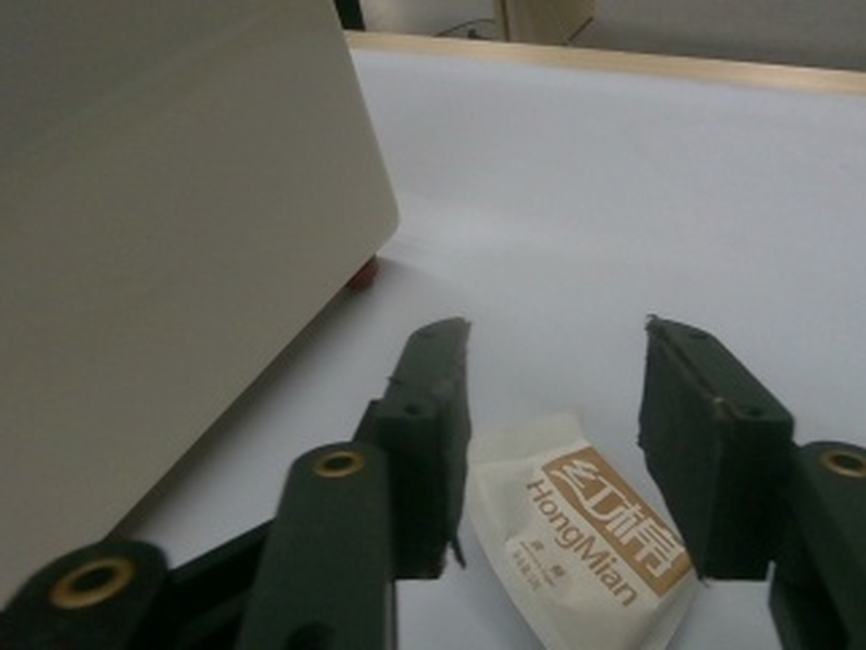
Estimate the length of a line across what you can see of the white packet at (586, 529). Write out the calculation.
Physical size ≈ 3.7 cm
Endpoints: (506, 586), (637, 494)
Apparent size = √((637 − 506)² + (586 − 494)²) = 160 px
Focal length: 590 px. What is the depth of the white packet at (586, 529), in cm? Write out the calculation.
Depth = focal length × physical size ÷ apparent size = 590 × 3.7 ÷ 160 = 13.6 cm
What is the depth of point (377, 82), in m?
0.344
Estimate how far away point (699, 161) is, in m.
0.255
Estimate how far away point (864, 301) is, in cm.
19.3
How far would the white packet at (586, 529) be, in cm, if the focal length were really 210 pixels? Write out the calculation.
Depth = focal length × physical size ÷ apparent size = 210 × 3.7 ÷ 160 = 4.9 cm
